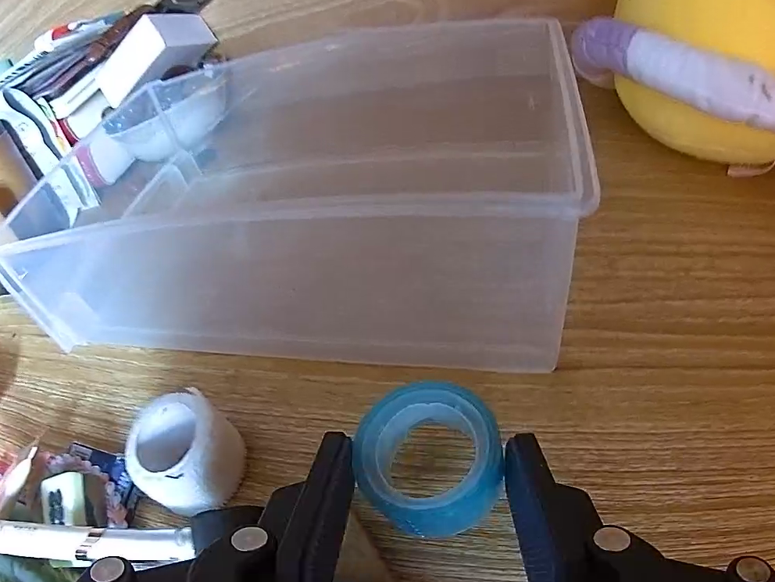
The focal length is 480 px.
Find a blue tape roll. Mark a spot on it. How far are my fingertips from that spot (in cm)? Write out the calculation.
Where the fingertips would meet: pixel (429, 462), depth ≈ 12.9 cm
Blue tape roll: pixel (415, 404), depth ≈ 12.7 cm
Ahead = object depth - fingertip depth = 12.7 - 12.9 = -0.2 cm
Right of the fingertips ≈ -0.4 cm
Down from the fingertips ≈ -1.7 cm
Total distance = √(ahead² + right² + down²) = √((-0.2)² + (-0.4)² + (-1.7)²) = 1.8 cm
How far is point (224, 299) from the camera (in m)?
0.157
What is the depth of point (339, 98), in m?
0.247
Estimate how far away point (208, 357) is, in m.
0.192
